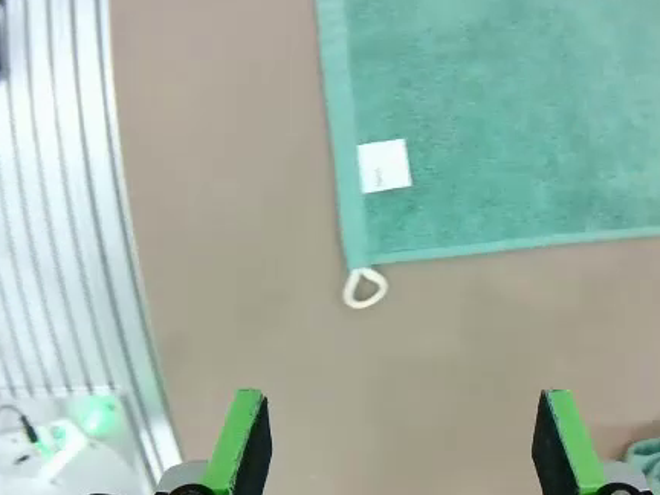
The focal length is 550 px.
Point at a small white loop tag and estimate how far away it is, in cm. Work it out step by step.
Pixel: (364, 274)
Endpoints: (354, 309), (374, 271)
Span in the image = √((374 - 354)² + (309 - 271)²) = 43 px
True span ≈ 3.0 cm
Depth = focal length × true span / span in the image = 550 × 3.0 / 43 = 38.4 cm
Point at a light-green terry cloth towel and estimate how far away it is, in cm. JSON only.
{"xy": [541, 55], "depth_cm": 34.4}
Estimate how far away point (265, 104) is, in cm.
35.0
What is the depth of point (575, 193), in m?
0.368
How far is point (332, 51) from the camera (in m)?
0.342
